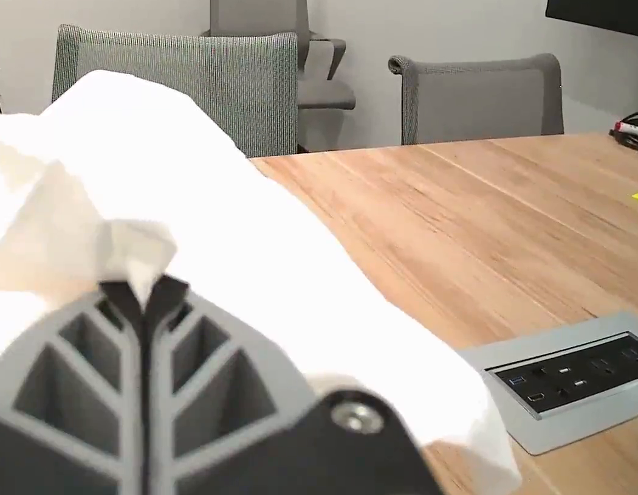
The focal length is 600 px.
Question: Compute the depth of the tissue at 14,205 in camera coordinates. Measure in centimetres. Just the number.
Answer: 9.6

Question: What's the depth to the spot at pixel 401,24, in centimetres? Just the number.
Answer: 209.2

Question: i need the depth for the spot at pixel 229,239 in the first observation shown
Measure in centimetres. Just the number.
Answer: 12.5

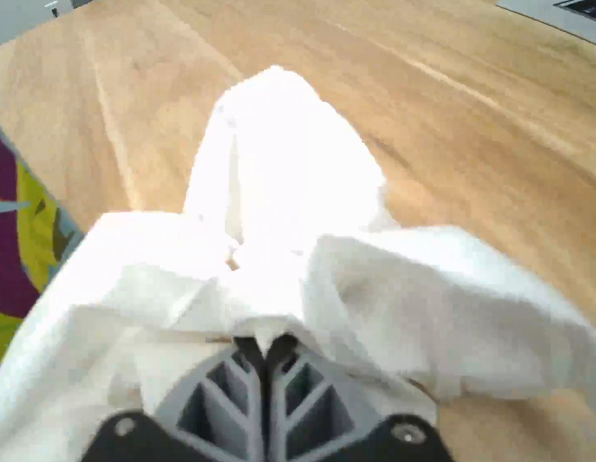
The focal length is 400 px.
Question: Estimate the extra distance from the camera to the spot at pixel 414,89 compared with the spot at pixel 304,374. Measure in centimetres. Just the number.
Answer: 10.8

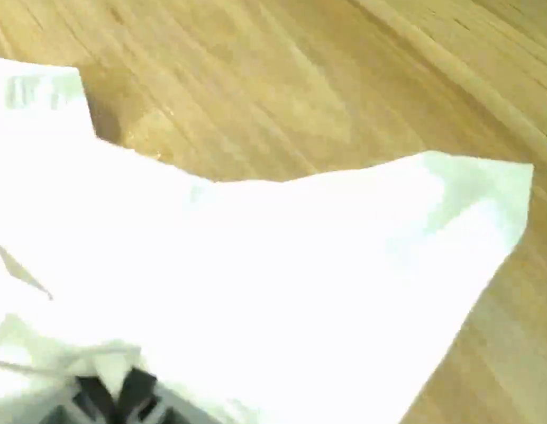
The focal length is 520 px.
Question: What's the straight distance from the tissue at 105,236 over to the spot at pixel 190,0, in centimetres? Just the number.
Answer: 11.8

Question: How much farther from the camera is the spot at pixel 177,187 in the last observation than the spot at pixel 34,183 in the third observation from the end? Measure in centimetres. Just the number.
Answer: 4.7

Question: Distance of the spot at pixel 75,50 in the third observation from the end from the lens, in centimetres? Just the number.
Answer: 95.8

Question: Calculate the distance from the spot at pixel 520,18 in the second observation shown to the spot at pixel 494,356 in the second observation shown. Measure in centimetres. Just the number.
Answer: 24.4

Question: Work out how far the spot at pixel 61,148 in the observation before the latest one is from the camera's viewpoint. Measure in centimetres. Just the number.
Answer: 22.7

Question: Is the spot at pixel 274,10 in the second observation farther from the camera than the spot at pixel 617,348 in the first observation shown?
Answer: No.

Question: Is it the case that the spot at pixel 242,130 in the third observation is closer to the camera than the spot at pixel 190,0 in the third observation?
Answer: Yes.

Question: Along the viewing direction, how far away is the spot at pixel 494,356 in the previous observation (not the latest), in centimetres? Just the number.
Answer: 10.0

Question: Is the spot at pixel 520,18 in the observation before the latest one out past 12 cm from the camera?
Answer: Yes.

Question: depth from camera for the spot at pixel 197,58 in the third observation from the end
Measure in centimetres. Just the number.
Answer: 101.9

